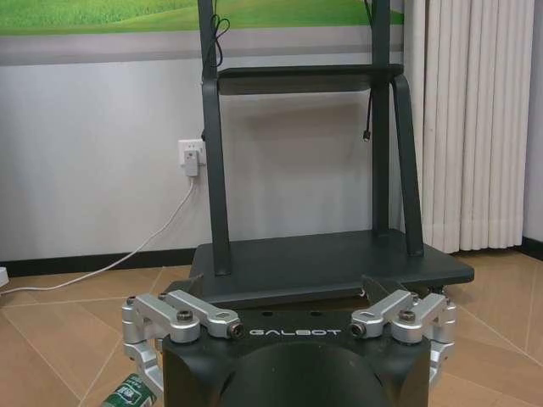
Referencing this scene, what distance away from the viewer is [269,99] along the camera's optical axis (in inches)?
43.37

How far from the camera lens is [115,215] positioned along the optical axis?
1131mm

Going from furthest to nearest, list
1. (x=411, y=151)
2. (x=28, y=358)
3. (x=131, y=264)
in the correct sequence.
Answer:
(x=131, y=264) > (x=411, y=151) > (x=28, y=358)

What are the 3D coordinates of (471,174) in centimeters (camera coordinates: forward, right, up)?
(104.6, 64.7, 10.1)

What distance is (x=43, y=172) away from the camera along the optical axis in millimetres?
1086

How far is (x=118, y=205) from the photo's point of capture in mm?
1125

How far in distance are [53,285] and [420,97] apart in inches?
50.54

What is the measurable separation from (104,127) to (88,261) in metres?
0.46

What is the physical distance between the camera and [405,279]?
2.522 feet

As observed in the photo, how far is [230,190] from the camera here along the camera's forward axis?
3.753 ft

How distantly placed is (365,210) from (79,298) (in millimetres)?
963

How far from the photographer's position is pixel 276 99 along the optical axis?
3.620 ft

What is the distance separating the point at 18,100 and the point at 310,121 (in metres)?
0.94

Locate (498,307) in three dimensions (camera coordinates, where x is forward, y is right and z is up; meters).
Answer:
(0.784, 0.550, -0.243)

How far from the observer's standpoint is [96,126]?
107.4 centimetres

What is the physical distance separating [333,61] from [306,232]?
1.944 ft

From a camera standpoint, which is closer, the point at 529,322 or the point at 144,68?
the point at 529,322

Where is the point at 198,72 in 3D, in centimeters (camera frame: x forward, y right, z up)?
(107.0, -22.6, 43.3)

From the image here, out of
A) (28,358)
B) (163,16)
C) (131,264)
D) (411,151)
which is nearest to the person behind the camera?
(28,358)

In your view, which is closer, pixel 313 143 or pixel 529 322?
pixel 529 322

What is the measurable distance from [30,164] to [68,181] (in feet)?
0.42

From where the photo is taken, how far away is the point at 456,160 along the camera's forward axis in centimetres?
103.5
